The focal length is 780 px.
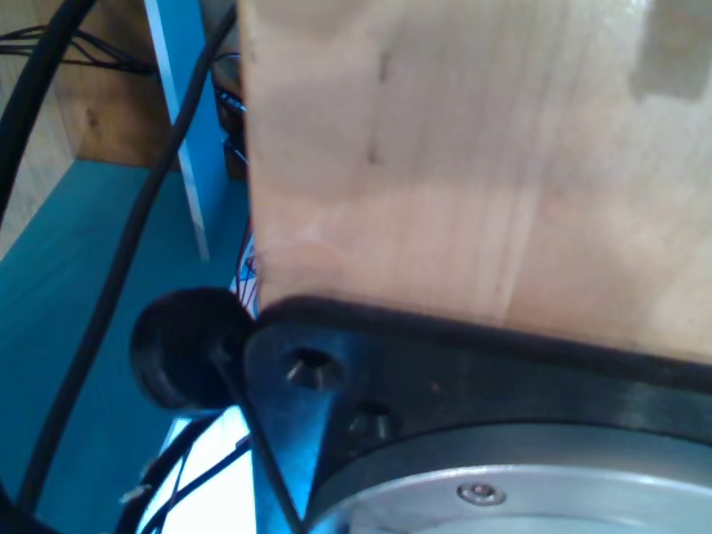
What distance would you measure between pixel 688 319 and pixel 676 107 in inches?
1.52

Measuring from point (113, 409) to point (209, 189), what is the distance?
33.6 centimetres

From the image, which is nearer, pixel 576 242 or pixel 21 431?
pixel 576 242

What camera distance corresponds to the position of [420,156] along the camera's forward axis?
110mm

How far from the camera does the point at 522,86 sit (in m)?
0.100

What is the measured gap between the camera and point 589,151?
4.12 inches

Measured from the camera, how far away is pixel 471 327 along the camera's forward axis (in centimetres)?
13.1

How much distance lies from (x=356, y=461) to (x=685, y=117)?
8.5 centimetres

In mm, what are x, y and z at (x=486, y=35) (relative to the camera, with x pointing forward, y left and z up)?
(96, -16, 28)

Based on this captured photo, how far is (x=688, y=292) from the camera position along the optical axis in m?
0.119

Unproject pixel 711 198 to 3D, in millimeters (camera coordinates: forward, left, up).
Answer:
(106, -48, 9)

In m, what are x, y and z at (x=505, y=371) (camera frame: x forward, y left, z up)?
(0.129, -0.025, -0.017)

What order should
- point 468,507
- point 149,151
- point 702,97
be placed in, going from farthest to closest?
1. point 149,151
2. point 468,507
3. point 702,97

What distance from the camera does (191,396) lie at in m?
0.145

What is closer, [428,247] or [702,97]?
[702,97]

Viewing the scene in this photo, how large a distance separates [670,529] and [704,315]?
4.0 centimetres

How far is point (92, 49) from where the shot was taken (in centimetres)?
109.2

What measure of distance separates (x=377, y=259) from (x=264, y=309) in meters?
0.024

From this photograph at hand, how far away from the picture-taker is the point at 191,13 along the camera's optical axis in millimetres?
983

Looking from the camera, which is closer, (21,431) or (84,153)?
(21,431)

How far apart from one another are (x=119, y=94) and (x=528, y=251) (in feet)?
3.660

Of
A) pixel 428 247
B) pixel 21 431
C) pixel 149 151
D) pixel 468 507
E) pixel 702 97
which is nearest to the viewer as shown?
pixel 702 97

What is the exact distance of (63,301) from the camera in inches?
45.57
